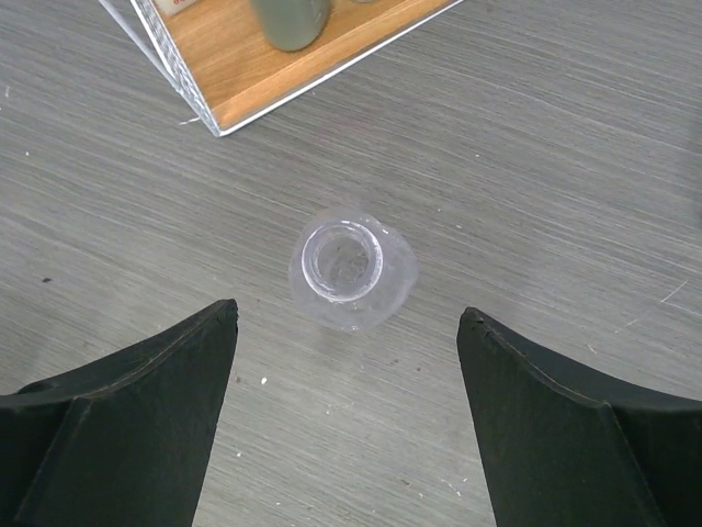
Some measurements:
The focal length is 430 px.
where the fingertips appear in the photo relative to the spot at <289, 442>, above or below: above
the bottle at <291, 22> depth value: 13.3 inches
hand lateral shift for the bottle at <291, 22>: left: 1.9 inches
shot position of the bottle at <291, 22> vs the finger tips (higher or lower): higher
